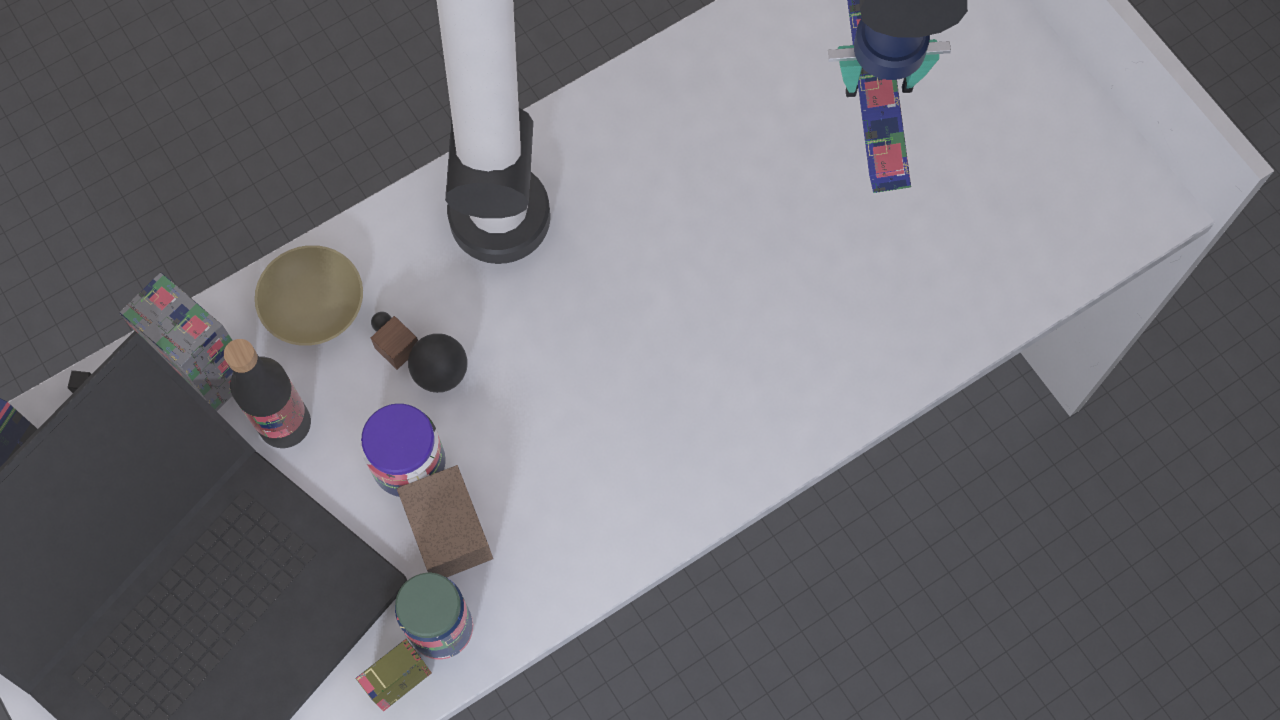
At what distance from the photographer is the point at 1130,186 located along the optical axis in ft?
6.51

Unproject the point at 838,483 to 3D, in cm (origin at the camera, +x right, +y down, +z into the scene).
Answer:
(31.1, 19.4, 260.8)

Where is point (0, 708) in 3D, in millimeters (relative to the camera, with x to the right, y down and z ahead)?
(-955, 520, 2485)

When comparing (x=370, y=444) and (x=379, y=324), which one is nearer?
(x=370, y=444)

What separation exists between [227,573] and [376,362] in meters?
0.29

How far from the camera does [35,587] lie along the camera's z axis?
1.73 meters

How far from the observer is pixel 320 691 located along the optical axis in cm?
177.9

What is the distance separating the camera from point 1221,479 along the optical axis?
2612mm

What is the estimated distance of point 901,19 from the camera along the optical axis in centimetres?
142.4

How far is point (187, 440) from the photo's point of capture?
1.79 metres

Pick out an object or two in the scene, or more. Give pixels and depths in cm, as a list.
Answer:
- ball [379,320]: 189.7 cm
- laptop [170,561]: 181.4 cm

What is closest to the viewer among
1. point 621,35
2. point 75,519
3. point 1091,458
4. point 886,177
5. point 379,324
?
point 886,177

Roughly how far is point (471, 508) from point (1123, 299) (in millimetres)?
1006

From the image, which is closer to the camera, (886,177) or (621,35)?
(886,177)

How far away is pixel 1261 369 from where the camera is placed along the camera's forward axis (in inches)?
105.29

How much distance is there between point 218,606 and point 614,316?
0.55 metres

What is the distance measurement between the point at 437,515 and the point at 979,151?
783 millimetres

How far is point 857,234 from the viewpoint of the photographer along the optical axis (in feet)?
6.44
